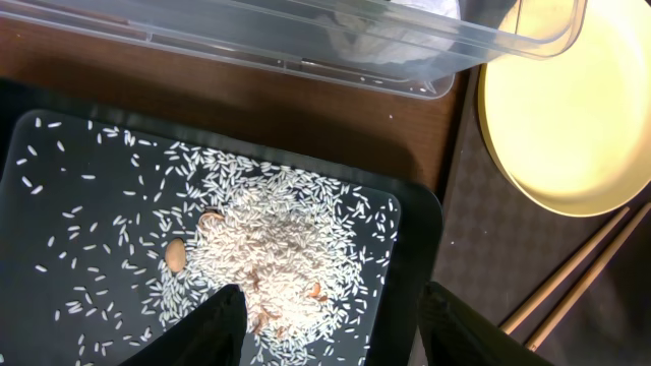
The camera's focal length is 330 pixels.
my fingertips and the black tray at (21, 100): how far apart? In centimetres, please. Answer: about 20.1 centimetres
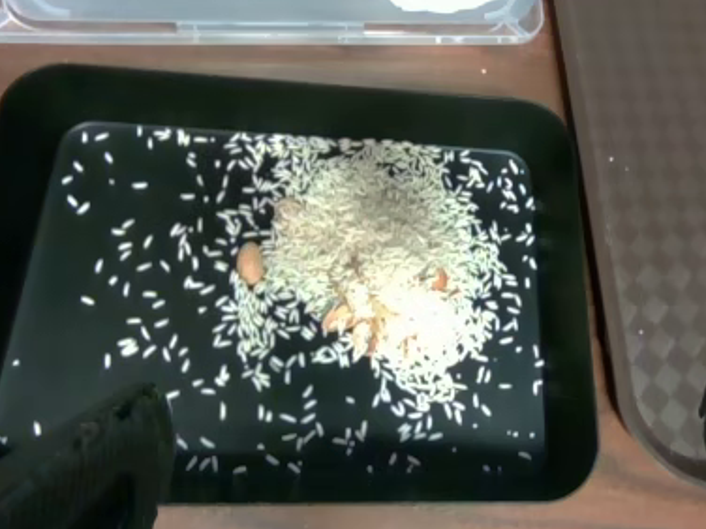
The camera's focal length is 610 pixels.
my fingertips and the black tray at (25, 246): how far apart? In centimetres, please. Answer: about 26.8 centimetres
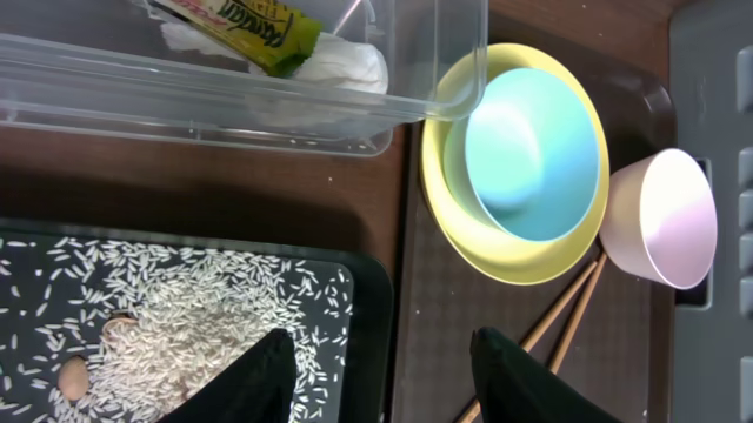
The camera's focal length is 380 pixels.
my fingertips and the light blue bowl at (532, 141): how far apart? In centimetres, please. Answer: about 27.0 centimetres
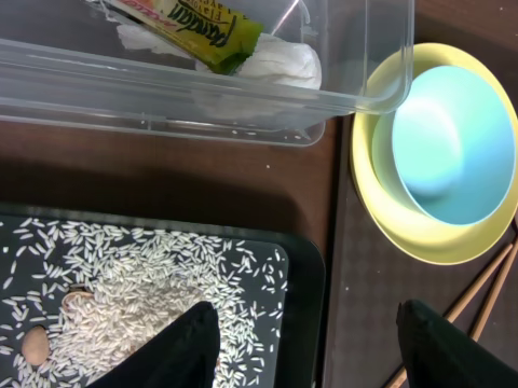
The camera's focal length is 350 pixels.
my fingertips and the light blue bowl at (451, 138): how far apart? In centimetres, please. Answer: about 27.0 centimetres
